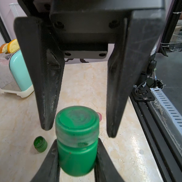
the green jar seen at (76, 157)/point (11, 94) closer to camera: The green jar seen at (76, 157).
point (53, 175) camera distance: 2.7 in.
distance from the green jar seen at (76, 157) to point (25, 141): 13.5 in.
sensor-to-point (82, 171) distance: 3.0 in.
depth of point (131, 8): 2.5 in.
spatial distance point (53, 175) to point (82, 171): 0.8 in.
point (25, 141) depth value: 12.4 in.
